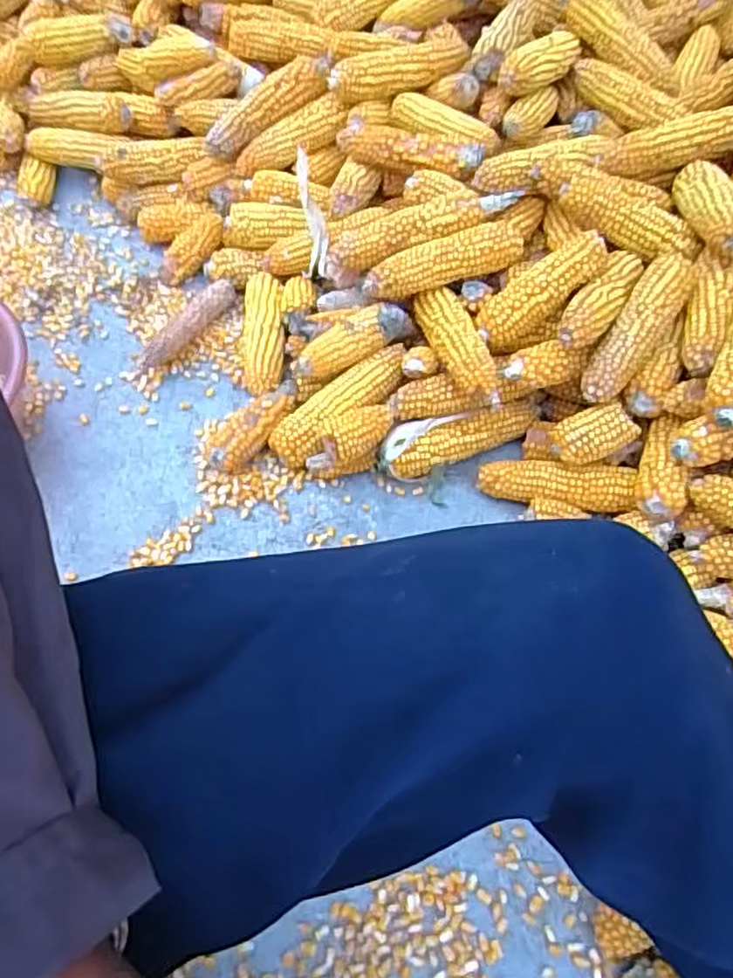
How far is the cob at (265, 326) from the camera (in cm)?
83.8
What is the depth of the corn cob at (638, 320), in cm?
70.5
